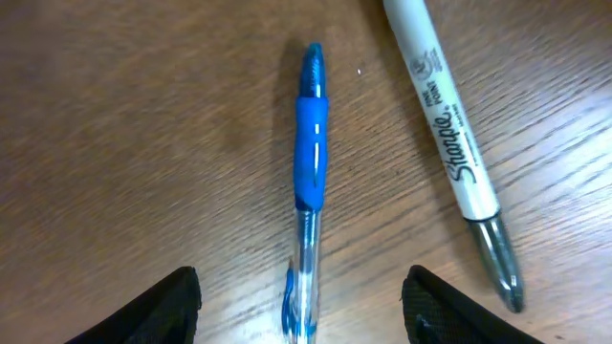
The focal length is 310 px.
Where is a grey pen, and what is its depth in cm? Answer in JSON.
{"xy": [485, 216], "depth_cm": 10.9}
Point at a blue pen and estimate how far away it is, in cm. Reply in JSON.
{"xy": [300, 301], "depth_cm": 13.2}
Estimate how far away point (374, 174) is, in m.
0.119
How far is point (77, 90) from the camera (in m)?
0.113
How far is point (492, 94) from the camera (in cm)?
10.6
